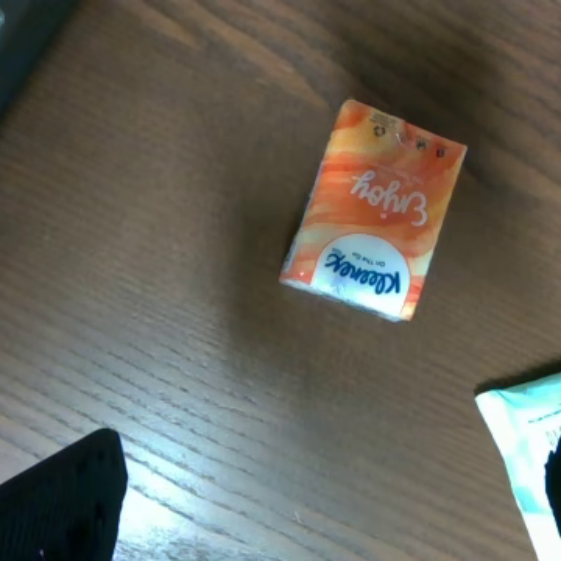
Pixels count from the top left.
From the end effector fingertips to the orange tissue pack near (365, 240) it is 10.9cm.
